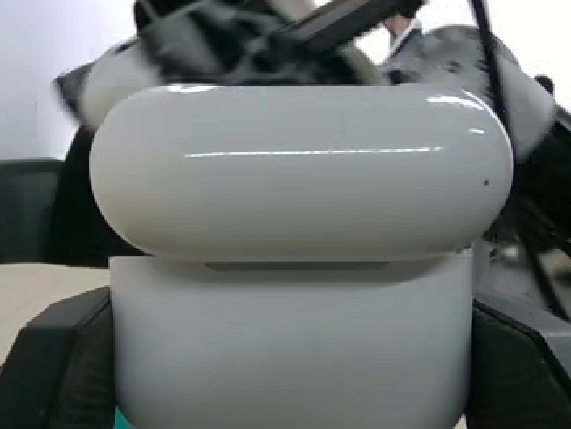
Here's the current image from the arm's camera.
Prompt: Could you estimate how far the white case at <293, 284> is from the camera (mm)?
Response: 85 mm.

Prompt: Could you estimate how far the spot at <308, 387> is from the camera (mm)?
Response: 83 mm.

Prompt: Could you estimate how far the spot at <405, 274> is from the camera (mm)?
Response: 85 mm.

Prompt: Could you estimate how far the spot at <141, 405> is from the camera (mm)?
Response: 85 mm.

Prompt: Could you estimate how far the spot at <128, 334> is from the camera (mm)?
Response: 86 mm.

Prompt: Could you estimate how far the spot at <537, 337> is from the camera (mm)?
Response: 77 mm.

